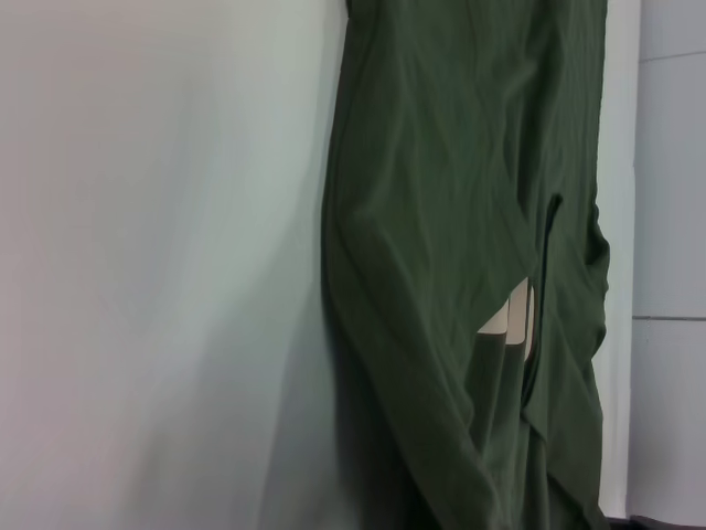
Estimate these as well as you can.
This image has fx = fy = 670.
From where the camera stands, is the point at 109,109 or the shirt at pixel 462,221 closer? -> The point at 109,109
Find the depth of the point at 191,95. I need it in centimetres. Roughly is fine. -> 16 cm
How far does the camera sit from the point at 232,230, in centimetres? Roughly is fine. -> 17 cm
